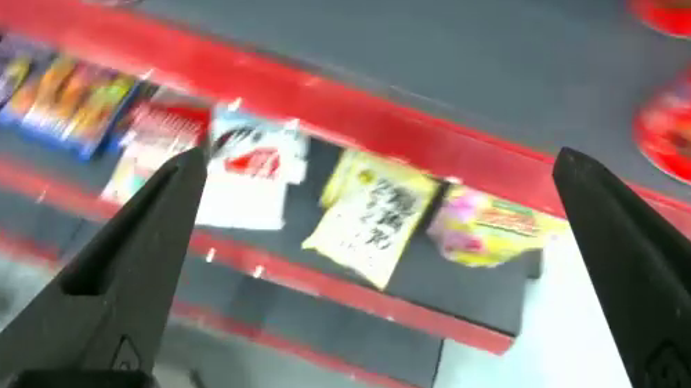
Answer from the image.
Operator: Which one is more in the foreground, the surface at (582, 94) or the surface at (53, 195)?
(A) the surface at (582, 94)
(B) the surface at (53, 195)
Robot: (A)
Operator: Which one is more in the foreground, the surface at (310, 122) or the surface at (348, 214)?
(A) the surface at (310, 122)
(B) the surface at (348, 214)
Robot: (A)
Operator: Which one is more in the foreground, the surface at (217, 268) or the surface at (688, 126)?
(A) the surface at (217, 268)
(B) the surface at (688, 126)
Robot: (B)
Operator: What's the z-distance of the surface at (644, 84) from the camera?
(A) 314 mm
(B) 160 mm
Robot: (A)
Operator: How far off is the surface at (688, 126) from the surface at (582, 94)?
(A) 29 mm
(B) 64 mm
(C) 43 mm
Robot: (B)
